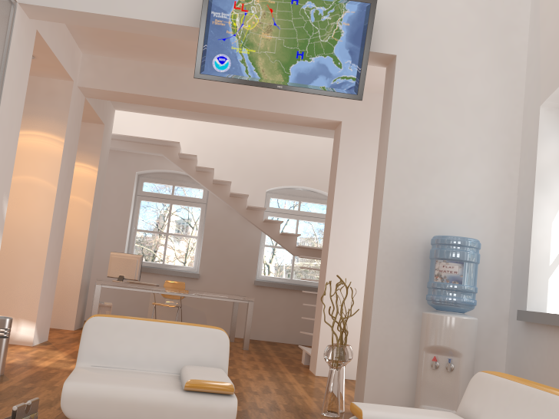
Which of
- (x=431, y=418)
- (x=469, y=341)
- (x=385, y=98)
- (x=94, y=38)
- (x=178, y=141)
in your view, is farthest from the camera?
(x=178, y=141)

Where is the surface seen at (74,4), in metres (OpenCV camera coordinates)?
(-1.68, -1.68, 5.50)

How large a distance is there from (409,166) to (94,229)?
5989 millimetres

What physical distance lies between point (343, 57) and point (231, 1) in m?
1.01

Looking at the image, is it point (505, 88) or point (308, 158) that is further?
point (308, 158)

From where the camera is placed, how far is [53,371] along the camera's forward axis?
589 centimetres

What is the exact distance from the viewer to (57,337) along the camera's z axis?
8513 millimetres

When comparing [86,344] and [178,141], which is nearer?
[86,344]

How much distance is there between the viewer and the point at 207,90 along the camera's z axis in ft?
26.4

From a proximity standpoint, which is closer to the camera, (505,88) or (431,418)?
(431,418)

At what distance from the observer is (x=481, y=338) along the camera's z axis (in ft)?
18.2

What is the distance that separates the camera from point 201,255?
11748mm

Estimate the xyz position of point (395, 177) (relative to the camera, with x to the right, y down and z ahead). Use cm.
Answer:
(95, -26, 562)

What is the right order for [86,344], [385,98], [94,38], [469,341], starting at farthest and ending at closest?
[94,38] → [385,98] → [469,341] → [86,344]

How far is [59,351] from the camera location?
7.26 m

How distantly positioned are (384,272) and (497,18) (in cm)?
240

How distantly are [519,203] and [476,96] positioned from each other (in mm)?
964

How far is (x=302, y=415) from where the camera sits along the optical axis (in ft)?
17.3

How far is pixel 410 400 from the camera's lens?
214 inches

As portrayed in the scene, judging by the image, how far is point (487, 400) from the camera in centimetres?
337

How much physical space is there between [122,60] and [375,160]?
322cm

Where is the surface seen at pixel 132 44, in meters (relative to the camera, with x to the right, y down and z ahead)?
(-1.62, -1.81, 7.42)

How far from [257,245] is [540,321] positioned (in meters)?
7.30
